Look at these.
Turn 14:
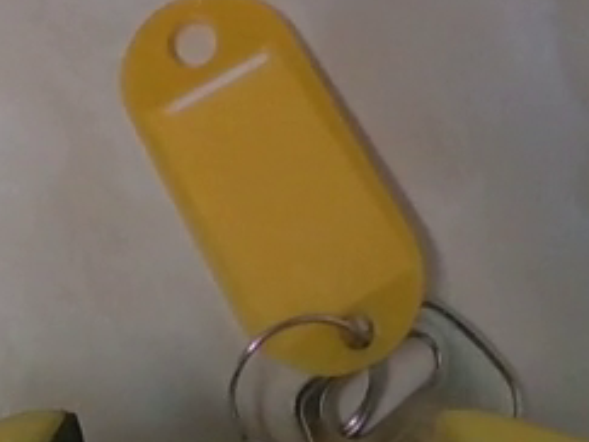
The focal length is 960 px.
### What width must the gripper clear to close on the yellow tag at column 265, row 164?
2.3 cm

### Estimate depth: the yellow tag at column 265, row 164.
10.9 cm

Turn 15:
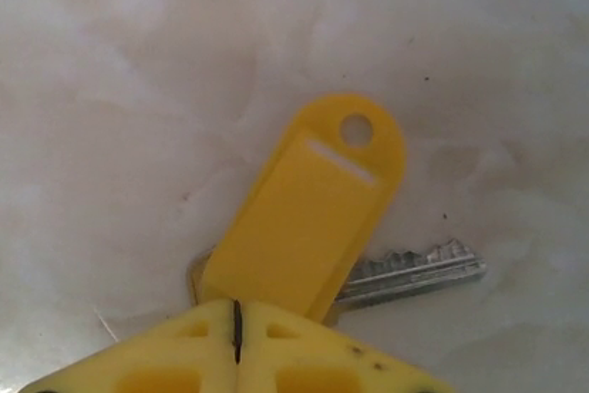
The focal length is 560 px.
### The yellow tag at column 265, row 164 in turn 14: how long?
4.9 cm

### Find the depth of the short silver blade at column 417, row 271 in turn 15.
10.0 cm

